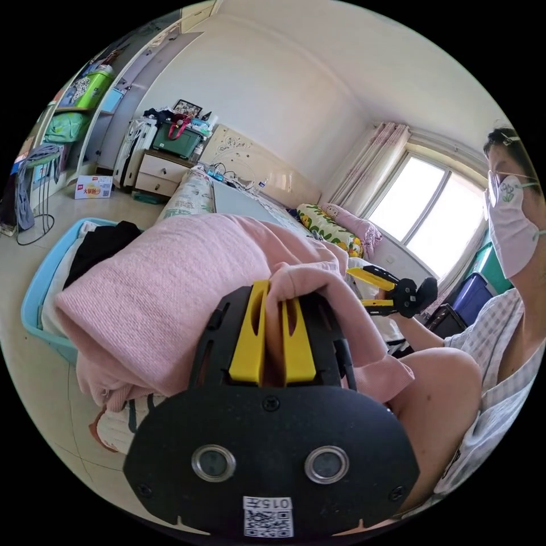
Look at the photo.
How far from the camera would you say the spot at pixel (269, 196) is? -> 233 cm
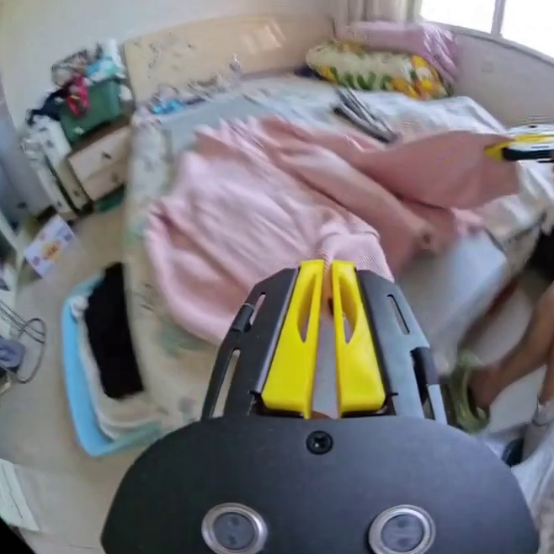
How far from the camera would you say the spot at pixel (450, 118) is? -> 41 cm
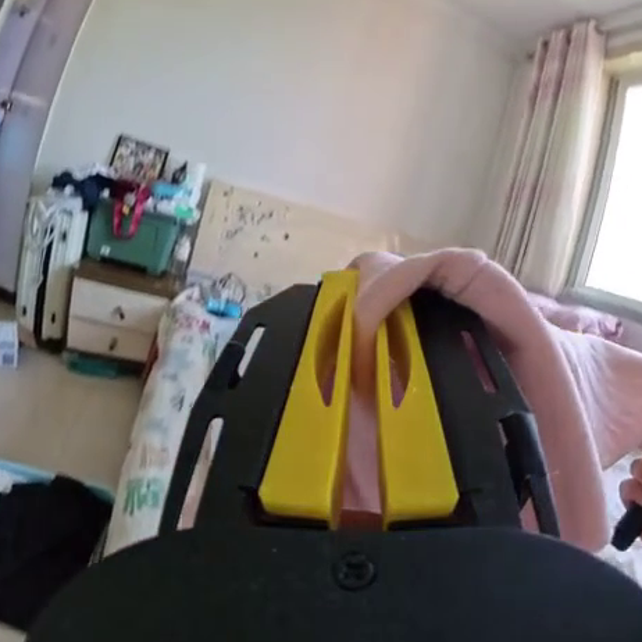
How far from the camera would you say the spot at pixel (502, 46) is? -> 253 cm
